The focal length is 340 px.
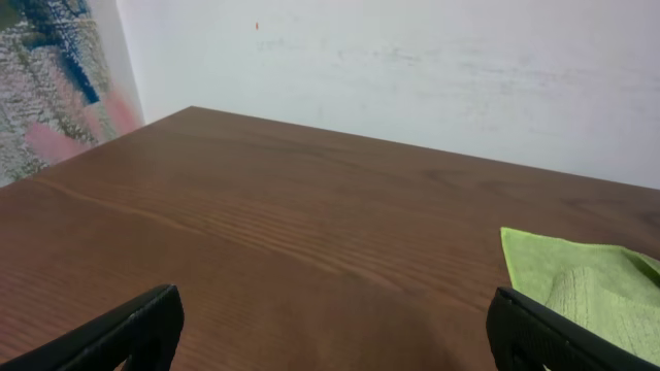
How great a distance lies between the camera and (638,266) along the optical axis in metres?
0.356

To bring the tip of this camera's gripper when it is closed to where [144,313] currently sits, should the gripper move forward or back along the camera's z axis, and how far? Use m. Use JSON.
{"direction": "back", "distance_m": 0.018}

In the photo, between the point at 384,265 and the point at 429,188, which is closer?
the point at 384,265

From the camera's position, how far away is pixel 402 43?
0.577 m

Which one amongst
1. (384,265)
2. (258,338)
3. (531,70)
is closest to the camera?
(258,338)

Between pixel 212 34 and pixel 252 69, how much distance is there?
0.107 m

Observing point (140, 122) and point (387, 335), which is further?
point (140, 122)

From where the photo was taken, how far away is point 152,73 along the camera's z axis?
78.1cm

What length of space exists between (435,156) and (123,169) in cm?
49.6

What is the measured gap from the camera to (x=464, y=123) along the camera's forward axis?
601 millimetres

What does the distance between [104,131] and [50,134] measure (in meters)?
0.112

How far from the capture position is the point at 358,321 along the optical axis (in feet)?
0.950

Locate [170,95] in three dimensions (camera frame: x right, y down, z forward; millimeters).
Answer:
(-387, -215, 792)

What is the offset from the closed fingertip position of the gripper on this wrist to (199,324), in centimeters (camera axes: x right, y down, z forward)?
(-11.1, 8.2, 18.3)

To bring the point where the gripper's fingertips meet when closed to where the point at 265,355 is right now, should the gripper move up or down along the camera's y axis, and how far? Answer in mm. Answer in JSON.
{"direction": "down", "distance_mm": 98}

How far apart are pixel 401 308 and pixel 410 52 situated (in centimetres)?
44.6

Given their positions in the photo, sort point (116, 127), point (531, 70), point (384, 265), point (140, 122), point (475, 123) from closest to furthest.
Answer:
point (384, 265)
point (531, 70)
point (475, 123)
point (116, 127)
point (140, 122)

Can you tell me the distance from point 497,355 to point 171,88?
0.856 metres

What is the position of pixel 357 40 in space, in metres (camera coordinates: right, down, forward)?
(0.043, -0.260, 0.599)

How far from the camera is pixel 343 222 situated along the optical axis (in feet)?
1.338

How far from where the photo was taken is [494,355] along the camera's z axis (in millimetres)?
92

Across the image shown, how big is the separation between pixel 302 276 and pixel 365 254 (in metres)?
0.074

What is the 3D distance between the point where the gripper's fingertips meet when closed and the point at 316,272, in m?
0.247

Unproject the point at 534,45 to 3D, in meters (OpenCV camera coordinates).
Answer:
(0.313, -0.218, 0.516)

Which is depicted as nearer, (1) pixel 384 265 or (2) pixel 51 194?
(1) pixel 384 265

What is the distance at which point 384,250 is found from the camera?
0.368 meters

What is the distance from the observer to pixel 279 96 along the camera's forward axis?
699 millimetres
